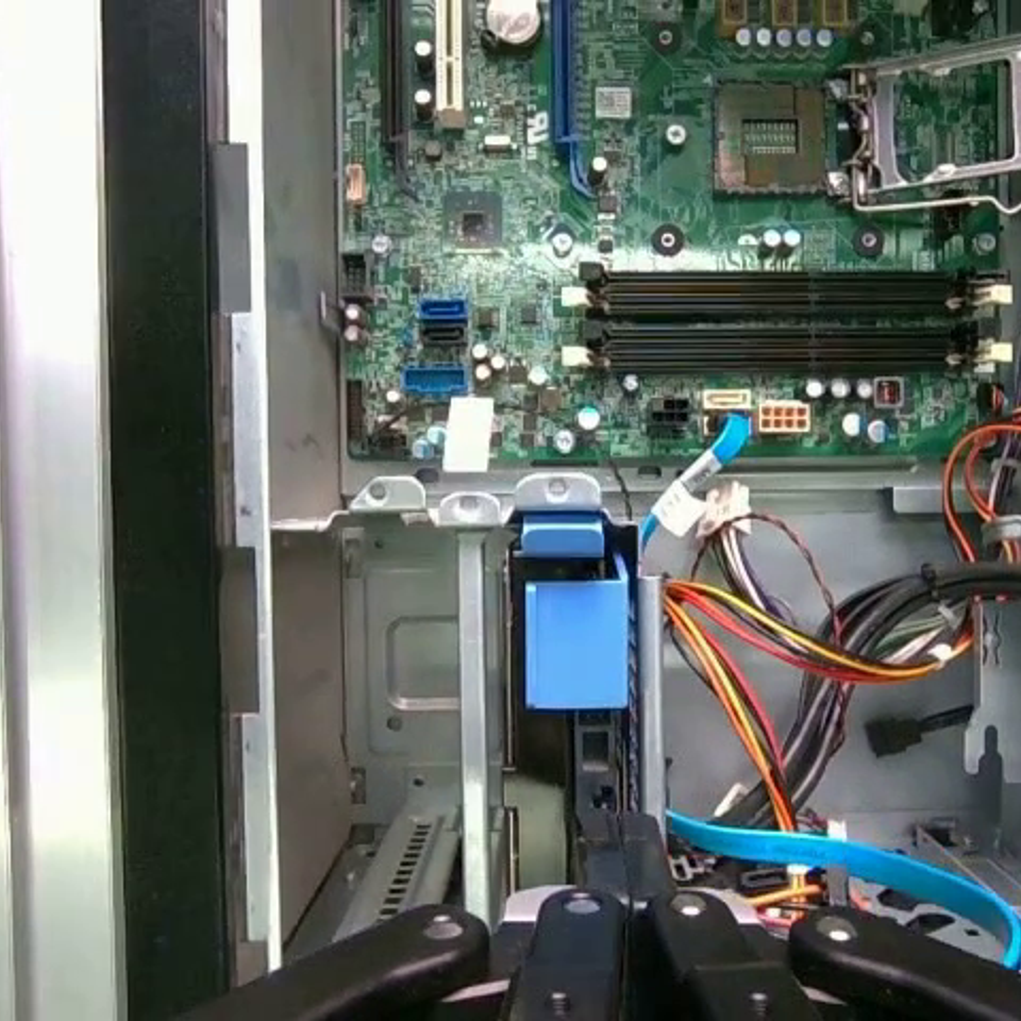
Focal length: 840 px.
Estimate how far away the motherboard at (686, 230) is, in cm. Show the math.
Physical span ≈ 24.3 cm
Edge pixels: (341, 230), (996, 230)
Apparent span = 996 - 341 = 655 px
Distance from the camera = focal length · physical span / apparent span = 840 · 24.3 / 655 = 31.2 cm
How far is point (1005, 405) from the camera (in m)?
0.301
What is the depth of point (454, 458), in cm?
24.8
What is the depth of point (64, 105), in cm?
32.2
